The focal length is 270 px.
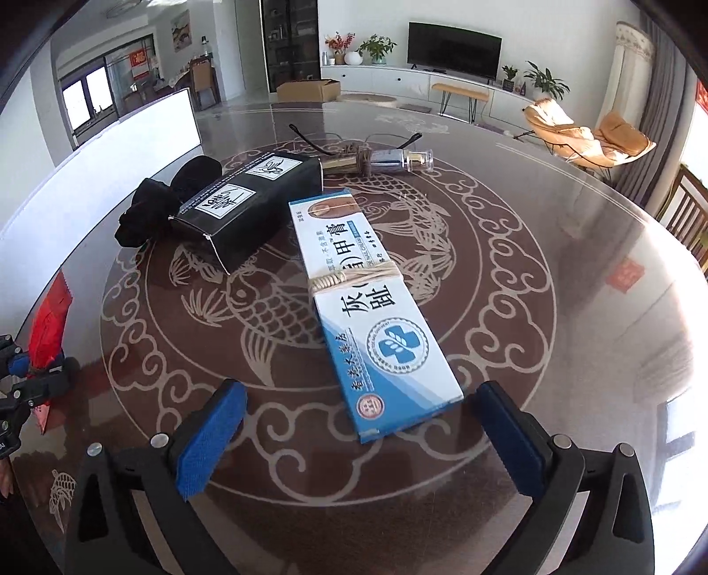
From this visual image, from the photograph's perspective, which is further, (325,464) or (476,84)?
(476,84)

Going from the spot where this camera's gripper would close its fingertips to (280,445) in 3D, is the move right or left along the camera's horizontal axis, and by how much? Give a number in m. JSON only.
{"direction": "left", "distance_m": 0.033}

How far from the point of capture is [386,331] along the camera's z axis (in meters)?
0.10

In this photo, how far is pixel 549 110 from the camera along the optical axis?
1.15 meters

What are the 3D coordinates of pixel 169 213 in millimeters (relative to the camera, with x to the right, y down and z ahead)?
(-139, -68, 157)

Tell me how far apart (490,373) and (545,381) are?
3.4 centimetres

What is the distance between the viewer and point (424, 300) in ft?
0.46

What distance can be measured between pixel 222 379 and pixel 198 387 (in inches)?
0.55

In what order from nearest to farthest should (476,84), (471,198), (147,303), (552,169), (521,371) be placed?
(521,371), (147,303), (471,198), (552,169), (476,84)

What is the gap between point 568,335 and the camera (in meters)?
0.13

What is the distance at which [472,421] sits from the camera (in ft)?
0.34

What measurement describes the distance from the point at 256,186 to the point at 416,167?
0.421 feet

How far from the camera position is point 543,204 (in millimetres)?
209

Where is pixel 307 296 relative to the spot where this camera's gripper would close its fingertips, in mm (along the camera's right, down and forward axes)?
(-28, -41, 13)

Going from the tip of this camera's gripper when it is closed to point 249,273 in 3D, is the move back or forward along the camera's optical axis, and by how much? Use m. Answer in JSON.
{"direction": "forward", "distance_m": 0.022}

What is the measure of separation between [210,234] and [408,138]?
0.873 ft

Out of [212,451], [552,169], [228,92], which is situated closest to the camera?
[212,451]

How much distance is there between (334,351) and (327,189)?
0.15m

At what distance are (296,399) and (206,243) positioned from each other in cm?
9.6

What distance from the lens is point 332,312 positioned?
10.8 centimetres

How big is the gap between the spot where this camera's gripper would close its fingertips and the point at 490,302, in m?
0.08

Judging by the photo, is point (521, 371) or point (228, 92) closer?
point (521, 371)

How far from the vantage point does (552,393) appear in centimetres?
10.7

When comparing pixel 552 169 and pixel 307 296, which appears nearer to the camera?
pixel 307 296

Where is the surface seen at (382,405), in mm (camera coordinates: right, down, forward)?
(8, 34, 88)

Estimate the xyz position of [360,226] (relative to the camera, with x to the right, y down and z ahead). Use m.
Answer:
(0.001, -0.042, 0.140)

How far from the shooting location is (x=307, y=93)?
6.991 ft
